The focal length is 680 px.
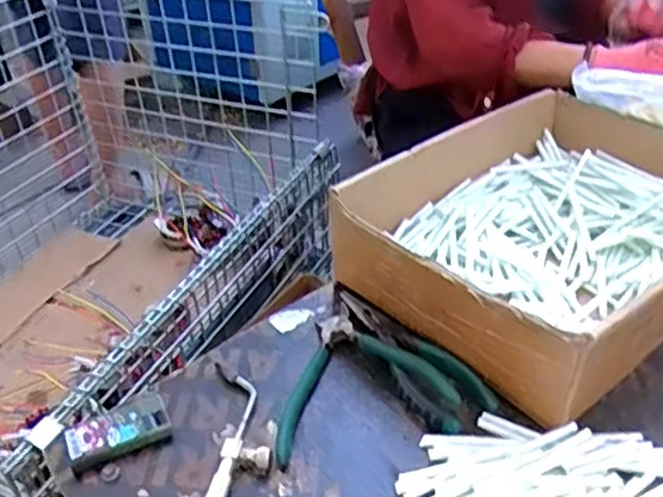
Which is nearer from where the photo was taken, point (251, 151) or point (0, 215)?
point (251, 151)

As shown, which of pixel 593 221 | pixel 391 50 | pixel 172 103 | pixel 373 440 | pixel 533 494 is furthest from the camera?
pixel 172 103

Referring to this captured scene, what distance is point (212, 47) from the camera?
1.228 metres

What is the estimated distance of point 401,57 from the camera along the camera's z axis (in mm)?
1060

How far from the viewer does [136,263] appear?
1358mm

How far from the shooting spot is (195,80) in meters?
1.276

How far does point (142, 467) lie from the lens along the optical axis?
1.457ft

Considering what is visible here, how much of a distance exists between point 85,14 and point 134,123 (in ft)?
0.787

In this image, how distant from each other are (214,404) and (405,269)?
0.555ft

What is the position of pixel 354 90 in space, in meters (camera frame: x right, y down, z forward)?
(0.040, -0.276, 1.178)

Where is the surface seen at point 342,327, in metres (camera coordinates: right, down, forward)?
(0.008, 0.062, 0.528)

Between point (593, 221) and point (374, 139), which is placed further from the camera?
point (374, 139)

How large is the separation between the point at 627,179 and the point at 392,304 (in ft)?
0.919

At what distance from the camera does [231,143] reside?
4.535ft

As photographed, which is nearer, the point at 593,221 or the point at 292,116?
the point at 593,221

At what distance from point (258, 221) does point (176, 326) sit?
0.224m

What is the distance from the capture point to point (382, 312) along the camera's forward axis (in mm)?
549

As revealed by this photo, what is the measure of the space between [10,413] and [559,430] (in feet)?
2.905

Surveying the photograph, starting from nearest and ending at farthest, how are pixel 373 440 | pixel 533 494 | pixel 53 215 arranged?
1. pixel 533 494
2. pixel 373 440
3. pixel 53 215

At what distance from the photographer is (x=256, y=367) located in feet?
1.691

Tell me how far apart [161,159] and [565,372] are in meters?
1.197

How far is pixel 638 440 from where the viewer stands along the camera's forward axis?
44.3 cm

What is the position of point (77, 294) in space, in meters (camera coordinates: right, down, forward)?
(-0.491, 0.089, 1.303)
